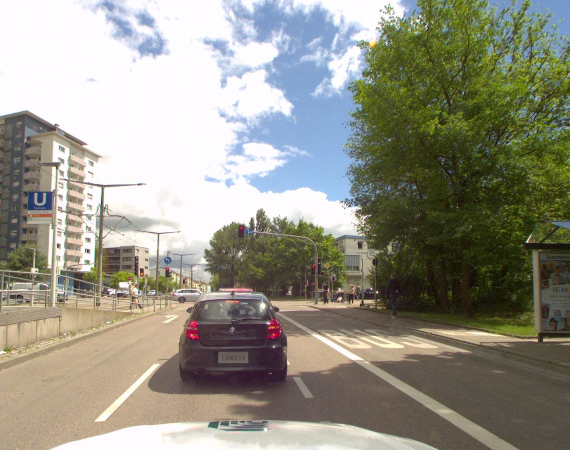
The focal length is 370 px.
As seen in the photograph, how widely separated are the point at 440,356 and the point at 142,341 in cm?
720

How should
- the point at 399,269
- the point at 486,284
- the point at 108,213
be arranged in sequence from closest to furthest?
the point at 399,269 → the point at 486,284 → the point at 108,213

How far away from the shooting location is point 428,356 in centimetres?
790

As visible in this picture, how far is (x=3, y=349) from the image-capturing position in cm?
672

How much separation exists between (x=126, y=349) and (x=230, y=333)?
4.37 metres

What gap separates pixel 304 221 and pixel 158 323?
48.6 m

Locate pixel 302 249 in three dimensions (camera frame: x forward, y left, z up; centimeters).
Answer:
(6107, -250, -405)

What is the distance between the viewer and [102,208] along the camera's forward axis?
2781 cm

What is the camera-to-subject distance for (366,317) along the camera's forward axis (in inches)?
646

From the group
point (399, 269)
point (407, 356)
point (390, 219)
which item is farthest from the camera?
point (399, 269)

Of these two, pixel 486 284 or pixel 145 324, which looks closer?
pixel 145 324

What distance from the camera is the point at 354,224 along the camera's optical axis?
80.8 ft

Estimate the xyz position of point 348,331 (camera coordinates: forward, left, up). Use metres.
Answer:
(12.18, -2.02, -3.46)

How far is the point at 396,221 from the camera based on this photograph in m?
14.9

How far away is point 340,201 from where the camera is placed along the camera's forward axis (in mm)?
17447

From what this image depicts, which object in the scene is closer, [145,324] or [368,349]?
[368,349]

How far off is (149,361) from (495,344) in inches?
298

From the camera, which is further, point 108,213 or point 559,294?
point 108,213

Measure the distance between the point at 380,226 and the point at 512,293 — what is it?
26.6 ft

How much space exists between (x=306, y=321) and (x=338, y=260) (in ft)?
145

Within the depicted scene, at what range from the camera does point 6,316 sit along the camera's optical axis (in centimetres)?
689

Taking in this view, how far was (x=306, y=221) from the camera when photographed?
203ft

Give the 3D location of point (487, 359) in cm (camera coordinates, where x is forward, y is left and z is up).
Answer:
(762, -394, -266)
